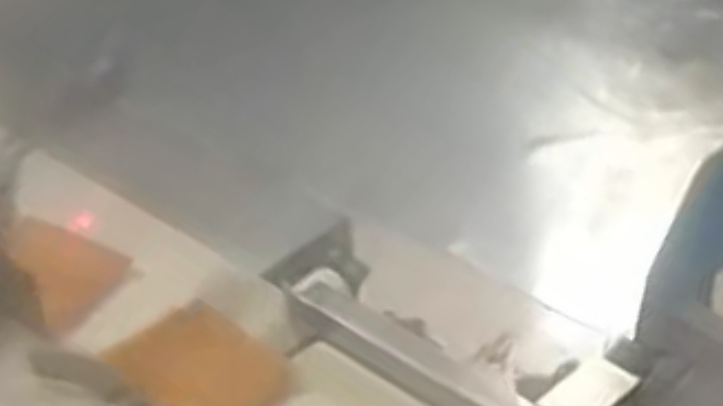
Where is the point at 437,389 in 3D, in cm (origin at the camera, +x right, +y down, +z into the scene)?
(4.1, 10.0, 71.4)

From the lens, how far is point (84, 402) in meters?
0.736

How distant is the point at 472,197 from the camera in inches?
36.54

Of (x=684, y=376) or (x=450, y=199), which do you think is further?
(x=450, y=199)

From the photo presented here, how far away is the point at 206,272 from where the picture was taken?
0.823 meters

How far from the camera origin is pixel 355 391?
72.8 centimetres

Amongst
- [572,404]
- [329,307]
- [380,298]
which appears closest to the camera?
[572,404]

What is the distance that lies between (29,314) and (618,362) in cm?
33.4

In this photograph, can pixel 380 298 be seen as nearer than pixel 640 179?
Yes

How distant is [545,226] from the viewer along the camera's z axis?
3.134 ft

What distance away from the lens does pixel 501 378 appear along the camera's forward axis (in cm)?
71.0

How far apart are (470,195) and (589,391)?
10.43 inches

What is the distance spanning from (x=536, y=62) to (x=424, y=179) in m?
0.117

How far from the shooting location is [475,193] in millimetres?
928

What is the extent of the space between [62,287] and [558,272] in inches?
14.31

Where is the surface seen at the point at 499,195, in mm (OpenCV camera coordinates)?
(97, -6, 938)

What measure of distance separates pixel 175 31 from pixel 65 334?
0.309m

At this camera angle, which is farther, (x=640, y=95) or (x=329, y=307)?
(x=640, y=95)

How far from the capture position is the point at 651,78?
957 mm

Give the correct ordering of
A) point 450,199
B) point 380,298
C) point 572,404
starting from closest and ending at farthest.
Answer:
point 572,404
point 380,298
point 450,199

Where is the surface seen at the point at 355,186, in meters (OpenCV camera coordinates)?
(-0.004, -0.011, 0.932)

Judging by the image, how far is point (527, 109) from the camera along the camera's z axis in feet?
3.075

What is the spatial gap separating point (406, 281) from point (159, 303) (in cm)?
15.2
